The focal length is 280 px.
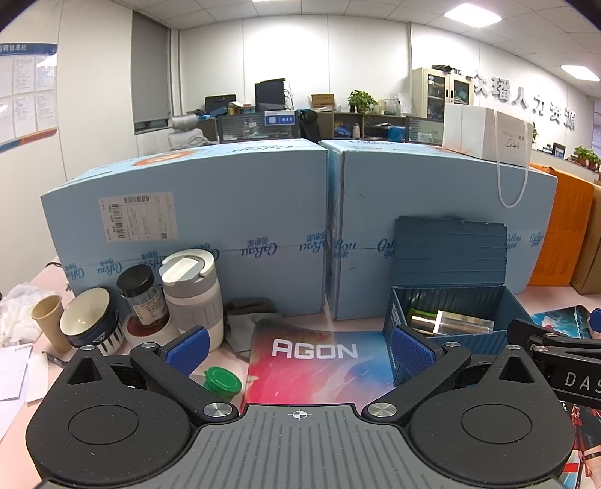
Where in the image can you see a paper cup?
(49, 320)

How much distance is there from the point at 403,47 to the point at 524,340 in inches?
180.48

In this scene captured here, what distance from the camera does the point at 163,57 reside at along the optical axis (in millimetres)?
2905

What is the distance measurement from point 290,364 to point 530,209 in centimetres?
51.9

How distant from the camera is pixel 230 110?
3432 millimetres

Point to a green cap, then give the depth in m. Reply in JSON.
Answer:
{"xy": [222, 383], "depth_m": 0.316}

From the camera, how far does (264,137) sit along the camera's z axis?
7.339 ft

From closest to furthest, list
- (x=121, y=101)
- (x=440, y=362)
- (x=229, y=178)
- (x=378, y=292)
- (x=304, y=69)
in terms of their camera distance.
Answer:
(x=440, y=362)
(x=229, y=178)
(x=378, y=292)
(x=121, y=101)
(x=304, y=69)

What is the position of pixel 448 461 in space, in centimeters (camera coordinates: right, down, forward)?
(2.9, 4.0, 3.9)

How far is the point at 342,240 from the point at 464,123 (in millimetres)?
308

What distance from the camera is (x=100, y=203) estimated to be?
0.343 metres

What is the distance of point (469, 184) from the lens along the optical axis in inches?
14.54

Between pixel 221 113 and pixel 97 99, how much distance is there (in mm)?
1926

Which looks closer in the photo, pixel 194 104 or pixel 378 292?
pixel 378 292

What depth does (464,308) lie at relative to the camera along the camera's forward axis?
1.338ft

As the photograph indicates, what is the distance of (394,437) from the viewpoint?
0.166ft

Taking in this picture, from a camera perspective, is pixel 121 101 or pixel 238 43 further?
pixel 238 43

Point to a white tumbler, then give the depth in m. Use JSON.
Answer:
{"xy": [193, 293], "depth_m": 0.344}

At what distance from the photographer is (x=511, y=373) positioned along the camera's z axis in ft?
0.245

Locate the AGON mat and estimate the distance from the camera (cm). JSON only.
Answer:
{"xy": [315, 372], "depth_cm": 37.8}

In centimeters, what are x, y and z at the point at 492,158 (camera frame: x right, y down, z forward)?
(31.8, -17.0, 36.5)
